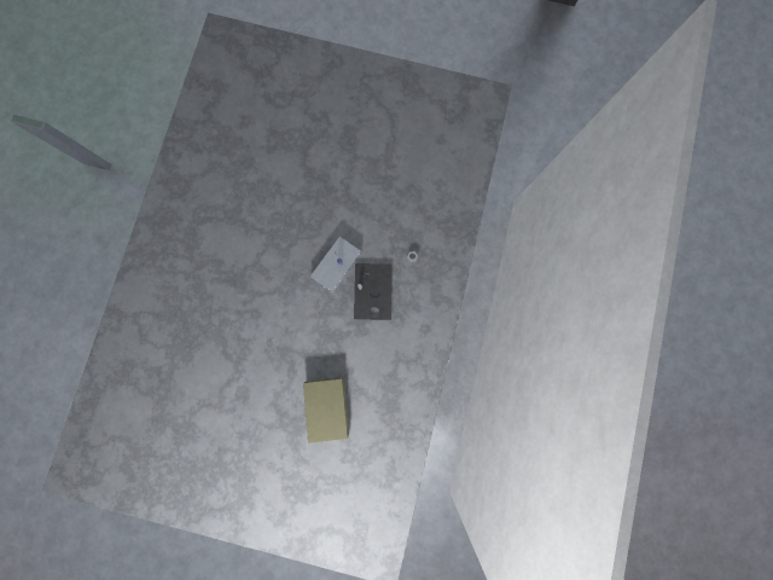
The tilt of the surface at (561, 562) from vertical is 0 degrees.
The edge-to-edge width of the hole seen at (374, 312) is 1.1 in.
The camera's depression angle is 83 degrees.
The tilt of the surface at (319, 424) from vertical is 90 degrees.
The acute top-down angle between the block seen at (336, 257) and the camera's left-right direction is 55 degrees.
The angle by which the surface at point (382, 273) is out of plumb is 90 degrees.
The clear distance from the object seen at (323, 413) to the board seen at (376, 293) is 5.9 in.
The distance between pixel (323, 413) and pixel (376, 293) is 13.0 in.
